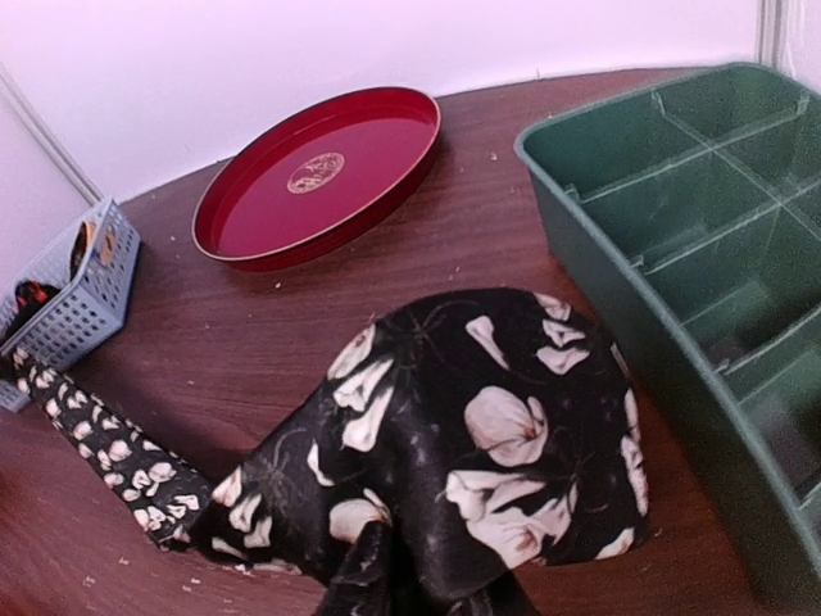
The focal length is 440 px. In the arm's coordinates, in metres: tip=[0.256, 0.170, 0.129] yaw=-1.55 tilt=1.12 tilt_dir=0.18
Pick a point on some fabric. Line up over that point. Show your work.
Fabric: pixel (463, 448)
Where the gripper would land: (423, 539)
Offset right in the image ≈ 0.018 m
Offset up in the image ≈ 0.011 m
Image right, in the arm's axes = (cos(yaw), sin(yaw)) = (cos(-1.55), sin(-1.55)) = (0.021, -1.000)
Image up, in the arm's axes = (-sin(yaw), cos(yaw)) = (1.000, 0.021)
Move = offset right × image right + offset up × image up = 0.018 × (0.021, -1.000) + 0.011 × (1.000, 0.021) = (0.011, -0.018) m
New position = tip + move = (0.256, 0.170) + (0.011, -0.018) = (0.267, 0.152) m
Distance to move = √(0.011² + (-0.018)²) = 0.021 m
Lined up to begin with (within 0.02 m)? 0.021 ≥ 0.02, so no
